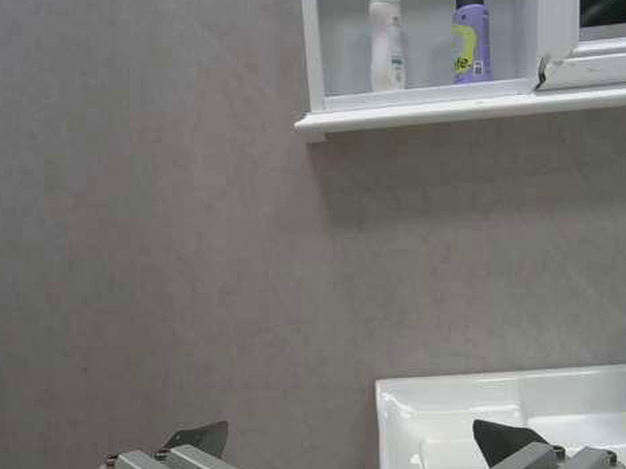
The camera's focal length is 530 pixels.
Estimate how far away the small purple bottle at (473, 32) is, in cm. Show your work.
Physical size ≈ 4.2 cm
Opposite edges: (454, 33), (488, 32)
Size in pixels = √((488 − 454)² + (33 − 32)²) = 34 px
Distance = focal length × physical size ÷ size in pixels = 530 × 4.2 ÷ 34 = 65.5 cm
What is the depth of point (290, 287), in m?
0.809
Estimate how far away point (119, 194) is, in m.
0.800
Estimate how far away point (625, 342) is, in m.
0.791
